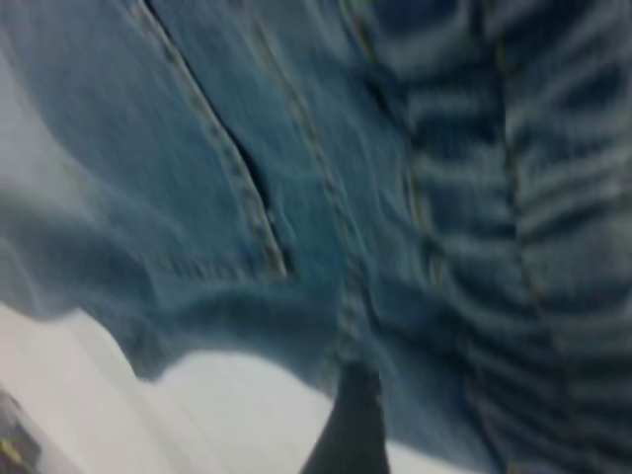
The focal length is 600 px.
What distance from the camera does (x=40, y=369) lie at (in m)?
0.625

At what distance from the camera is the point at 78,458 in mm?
799

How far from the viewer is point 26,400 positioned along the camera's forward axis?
0.783 meters

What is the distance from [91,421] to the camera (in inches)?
24.43

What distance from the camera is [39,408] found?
2.483 ft
